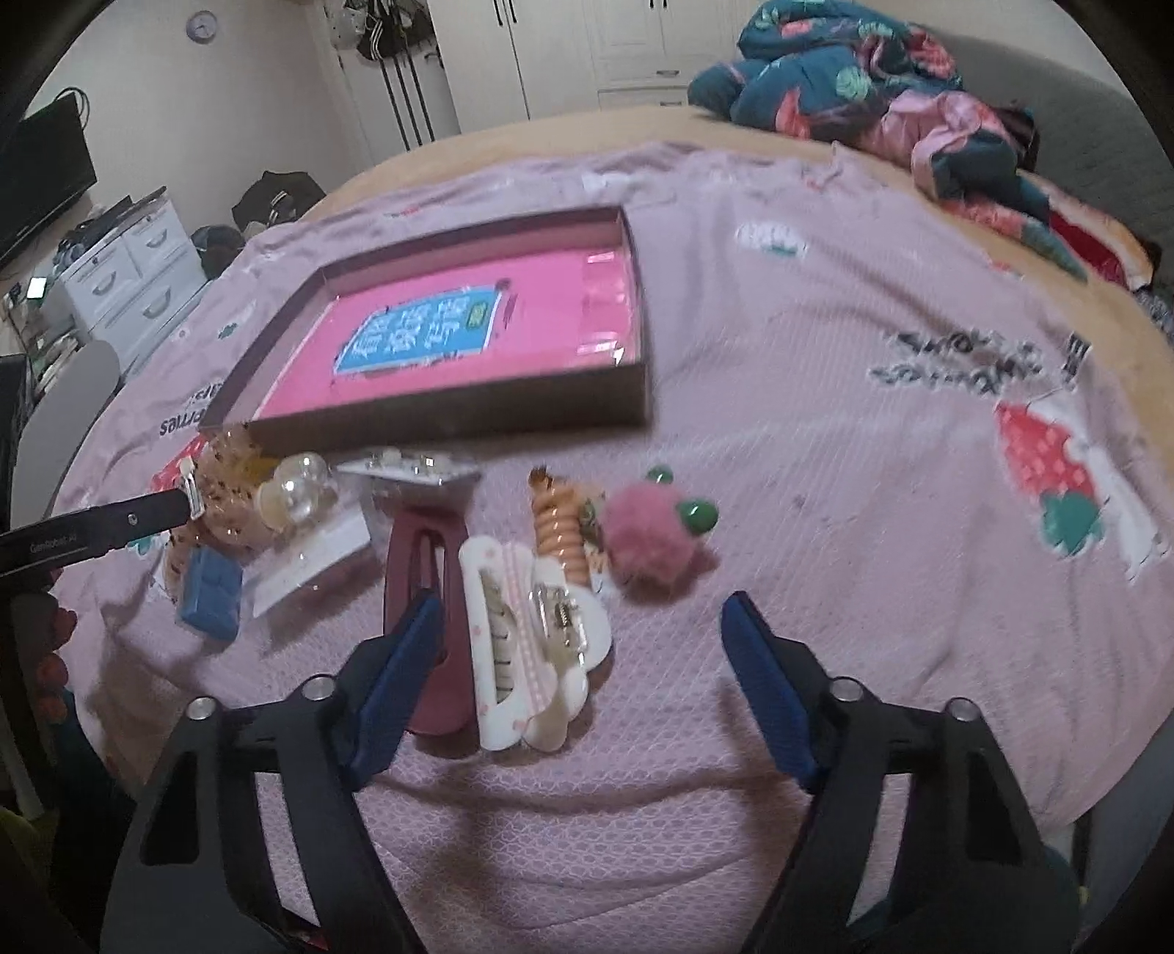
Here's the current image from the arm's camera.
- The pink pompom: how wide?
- The width across the pink pompom works out to 29 mm.
